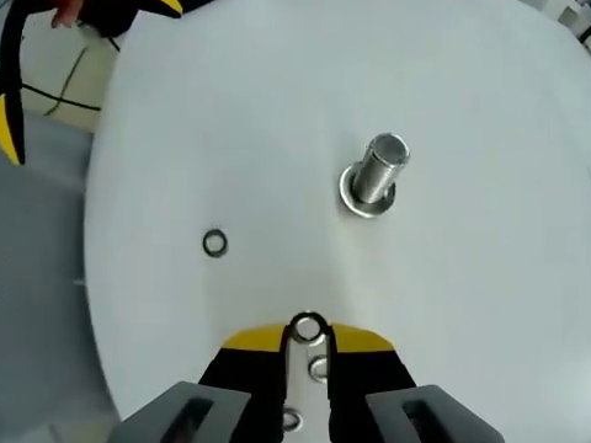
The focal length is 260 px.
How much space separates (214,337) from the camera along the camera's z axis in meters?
0.152

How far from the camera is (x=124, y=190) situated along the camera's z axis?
0.593 ft

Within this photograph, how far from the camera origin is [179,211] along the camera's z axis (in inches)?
6.84

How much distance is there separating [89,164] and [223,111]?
0.145 m

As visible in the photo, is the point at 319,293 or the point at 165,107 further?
the point at 165,107

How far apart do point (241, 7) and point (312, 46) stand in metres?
0.124

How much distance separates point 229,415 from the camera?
0.162ft

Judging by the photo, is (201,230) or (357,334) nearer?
(357,334)

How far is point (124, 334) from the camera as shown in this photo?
6.03 inches

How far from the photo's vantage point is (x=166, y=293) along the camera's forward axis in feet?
0.526

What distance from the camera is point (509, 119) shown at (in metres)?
0.184

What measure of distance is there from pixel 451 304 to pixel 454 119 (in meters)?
0.152

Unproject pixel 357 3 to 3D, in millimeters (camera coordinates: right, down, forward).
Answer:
(75, -264, 229)

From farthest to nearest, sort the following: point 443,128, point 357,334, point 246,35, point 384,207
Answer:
point 246,35 → point 443,128 → point 384,207 → point 357,334

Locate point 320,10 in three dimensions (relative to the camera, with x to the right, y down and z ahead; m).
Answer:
(0.028, -0.238, 0.225)

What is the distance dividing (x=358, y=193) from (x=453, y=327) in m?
0.115

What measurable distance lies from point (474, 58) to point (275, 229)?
29.4cm

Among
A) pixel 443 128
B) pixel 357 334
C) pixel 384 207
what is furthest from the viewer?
pixel 443 128

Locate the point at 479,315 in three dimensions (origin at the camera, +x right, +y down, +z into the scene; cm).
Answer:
(13.2, 6.9, 14.6)

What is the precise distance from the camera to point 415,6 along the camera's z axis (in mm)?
229

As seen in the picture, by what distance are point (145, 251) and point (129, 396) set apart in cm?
12.2

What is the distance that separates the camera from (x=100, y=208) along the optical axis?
17.8cm

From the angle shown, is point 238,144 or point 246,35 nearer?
point 238,144
